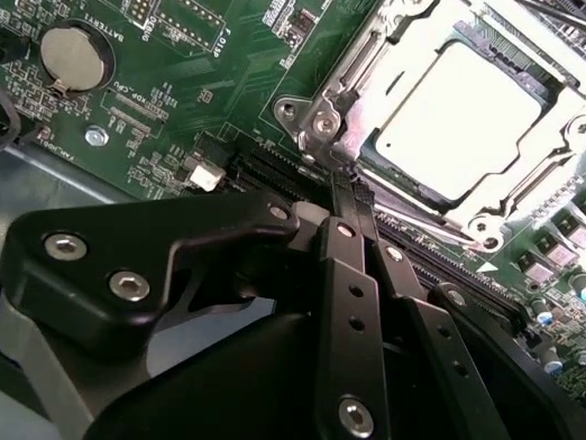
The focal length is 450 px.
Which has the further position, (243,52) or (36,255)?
(243,52)

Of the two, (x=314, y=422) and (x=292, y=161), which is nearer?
(x=314, y=422)

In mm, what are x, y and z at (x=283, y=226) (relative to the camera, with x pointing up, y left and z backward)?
(-2, 2, -111)

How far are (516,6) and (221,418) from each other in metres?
0.134

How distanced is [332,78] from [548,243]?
4.13 inches

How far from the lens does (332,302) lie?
0.088 metres

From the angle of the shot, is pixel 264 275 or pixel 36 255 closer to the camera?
pixel 36 255

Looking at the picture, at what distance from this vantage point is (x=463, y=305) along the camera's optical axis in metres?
0.116

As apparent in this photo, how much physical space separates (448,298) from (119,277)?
0.271 feet

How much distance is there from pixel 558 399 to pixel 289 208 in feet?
0.249

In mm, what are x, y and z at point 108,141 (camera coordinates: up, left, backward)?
(28, 67, -163)

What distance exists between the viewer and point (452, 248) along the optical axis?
175 mm

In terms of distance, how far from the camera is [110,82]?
0.151 meters

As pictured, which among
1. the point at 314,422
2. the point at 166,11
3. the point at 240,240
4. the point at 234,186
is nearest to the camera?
the point at 314,422

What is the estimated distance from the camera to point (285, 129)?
155mm

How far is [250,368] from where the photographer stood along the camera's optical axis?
0.245ft

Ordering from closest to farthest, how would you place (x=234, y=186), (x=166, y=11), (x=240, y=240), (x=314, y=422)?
(x=314, y=422), (x=240, y=240), (x=166, y=11), (x=234, y=186)

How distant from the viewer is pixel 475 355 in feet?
0.342

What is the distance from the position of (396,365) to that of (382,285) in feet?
0.088

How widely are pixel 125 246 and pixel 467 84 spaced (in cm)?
10.9

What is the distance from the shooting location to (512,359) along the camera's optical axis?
9.9cm

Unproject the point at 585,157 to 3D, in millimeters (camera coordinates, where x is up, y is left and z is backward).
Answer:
(22, -102, -151)

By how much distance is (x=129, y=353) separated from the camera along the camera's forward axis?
7.3 cm
